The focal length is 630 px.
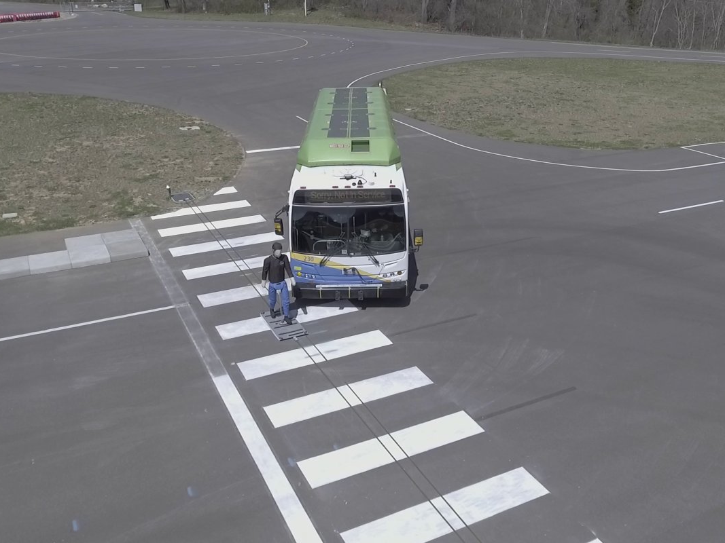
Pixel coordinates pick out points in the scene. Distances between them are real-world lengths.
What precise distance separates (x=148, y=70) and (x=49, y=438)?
3752 centimetres

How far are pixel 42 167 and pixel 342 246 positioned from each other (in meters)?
16.7

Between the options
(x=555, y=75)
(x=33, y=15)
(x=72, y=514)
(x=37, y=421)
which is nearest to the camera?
(x=72, y=514)

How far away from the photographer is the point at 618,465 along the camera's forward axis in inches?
425

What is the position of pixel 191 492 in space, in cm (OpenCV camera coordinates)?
(-275, 357, 1014)

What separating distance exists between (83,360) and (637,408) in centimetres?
1143

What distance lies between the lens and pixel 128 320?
49.6 feet

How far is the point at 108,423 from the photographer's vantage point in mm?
11717

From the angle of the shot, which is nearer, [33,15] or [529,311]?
[529,311]

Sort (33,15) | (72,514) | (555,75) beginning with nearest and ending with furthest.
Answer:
(72,514) < (555,75) < (33,15)

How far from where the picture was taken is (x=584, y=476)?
34.7 feet

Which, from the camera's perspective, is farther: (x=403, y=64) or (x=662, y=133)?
(x=403, y=64)

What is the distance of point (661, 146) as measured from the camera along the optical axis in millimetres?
29595

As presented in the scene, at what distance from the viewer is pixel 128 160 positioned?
26.5 meters

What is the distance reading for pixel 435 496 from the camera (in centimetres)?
1011

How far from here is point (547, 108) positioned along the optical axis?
35485 mm

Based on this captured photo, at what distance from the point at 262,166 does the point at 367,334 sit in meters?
13.5

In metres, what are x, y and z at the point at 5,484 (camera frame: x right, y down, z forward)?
(-5.90, 3.53, 10.29)

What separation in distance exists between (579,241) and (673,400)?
25.6 feet

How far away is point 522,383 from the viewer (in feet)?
42.4

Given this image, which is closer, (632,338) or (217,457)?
(217,457)

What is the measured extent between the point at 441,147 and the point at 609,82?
804 inches

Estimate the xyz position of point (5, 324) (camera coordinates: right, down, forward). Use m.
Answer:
(-8.57, 1.28, 14.93)
